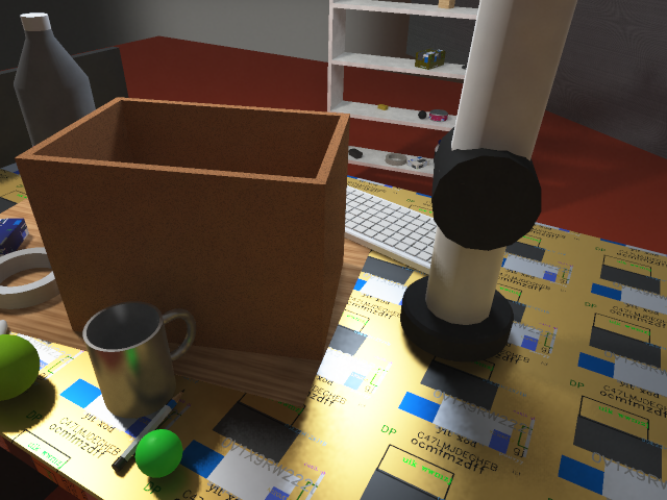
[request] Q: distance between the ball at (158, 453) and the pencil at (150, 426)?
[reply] 0.060 m
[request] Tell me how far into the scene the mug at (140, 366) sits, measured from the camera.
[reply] 0.474 m
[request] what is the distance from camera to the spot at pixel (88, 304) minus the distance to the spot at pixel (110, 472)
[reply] 0.124 m
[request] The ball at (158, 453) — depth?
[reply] 0.434 m
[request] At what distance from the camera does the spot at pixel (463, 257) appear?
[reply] 0.536 m
